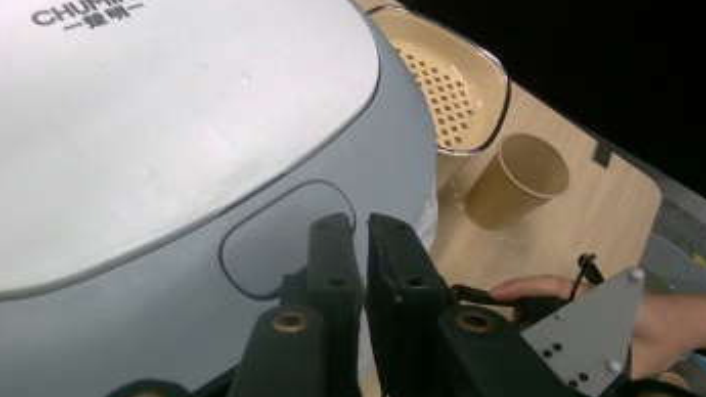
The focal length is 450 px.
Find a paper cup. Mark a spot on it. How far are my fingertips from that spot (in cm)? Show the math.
Where the fingertips would meet: pixel (353, 252), depth ≈ 11.4 cm
Paper cup: pixel (514, 187), depth ≈ 39.1 cm
Ahead = object depth - fingertip depth = 39.1 - 11.4 = 27.7 cm
Right of the fingertips ≈ 16.6 cm
Down from the fingertips ≈ -3.9 cm
Distance = √(ahead² + right² + down²) = √(27.7² + 16.6² + (-3.9)²) = 32.5 cm
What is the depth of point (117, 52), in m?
0.132
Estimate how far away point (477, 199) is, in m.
0.441
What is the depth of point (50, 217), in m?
0.106
